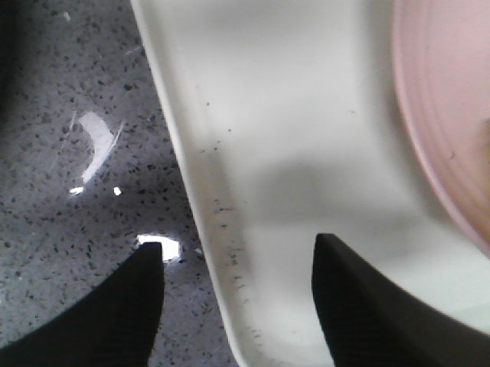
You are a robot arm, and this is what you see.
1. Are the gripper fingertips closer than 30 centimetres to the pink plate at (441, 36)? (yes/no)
yes
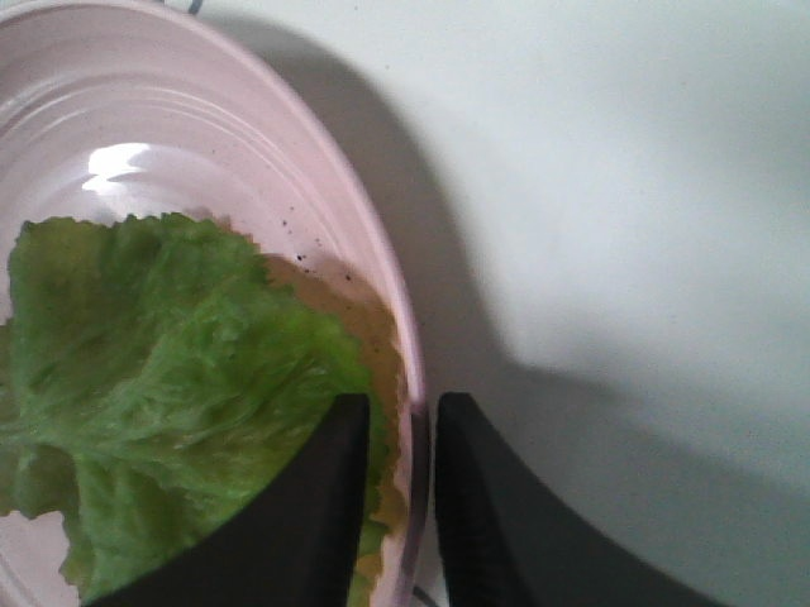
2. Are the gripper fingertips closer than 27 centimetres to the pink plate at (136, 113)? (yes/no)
yes
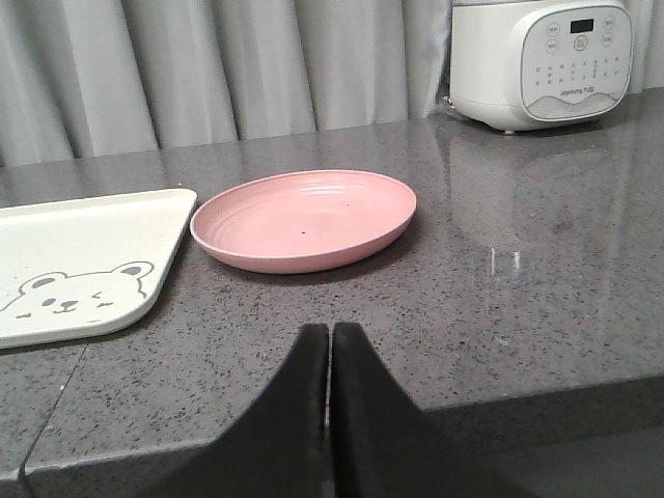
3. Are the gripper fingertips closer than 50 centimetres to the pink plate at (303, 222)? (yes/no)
yes
